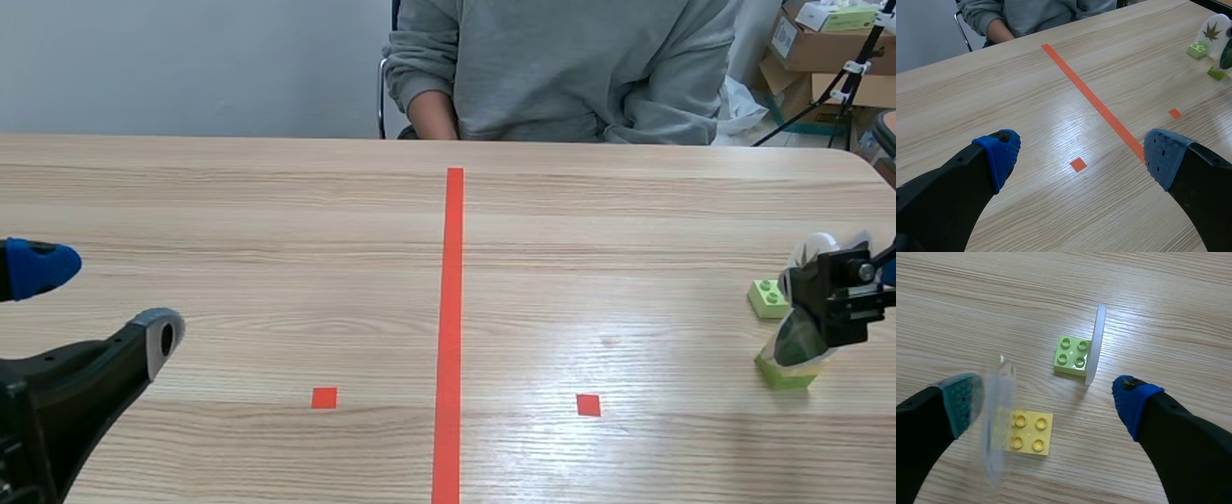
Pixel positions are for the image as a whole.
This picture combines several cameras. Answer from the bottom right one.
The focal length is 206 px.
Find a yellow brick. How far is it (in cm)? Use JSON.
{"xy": [1028, 432], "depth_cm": 18.6}
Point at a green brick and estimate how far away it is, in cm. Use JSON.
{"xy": [1071, 355], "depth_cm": 19.7}
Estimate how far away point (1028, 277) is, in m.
0.241
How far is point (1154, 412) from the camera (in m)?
0.092
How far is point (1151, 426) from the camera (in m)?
0.095
